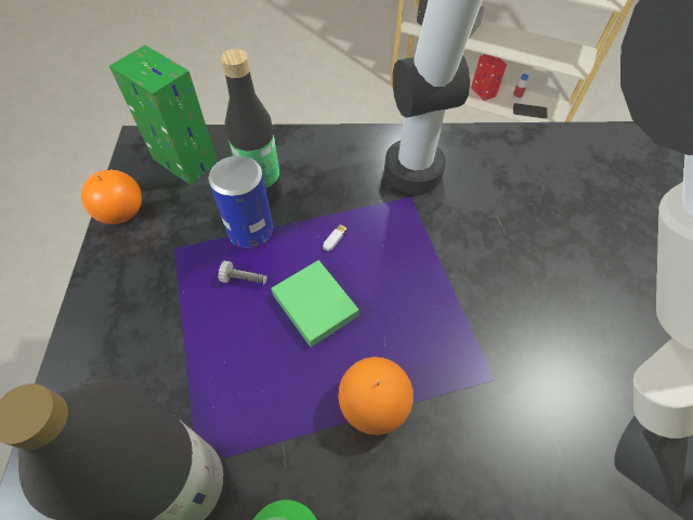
the USB stick at pixel (334, 238) range from camera (m)	0.66
estimated depth of the can at pixel (242, 200) (m)	0.58
depth reading for the box at pixel (166, 112) (m)	0.62
straight-line distance the box at pixel (166, 112) to the can at pixel (242, 200) (m)	0.17
viewer distance to point (213, 170) (m)	0.58
further back: point (626, 430) or point (248, 226)	point (248, 226)
point (190, 419) vs point (653, 404) farther	point (190, 419)
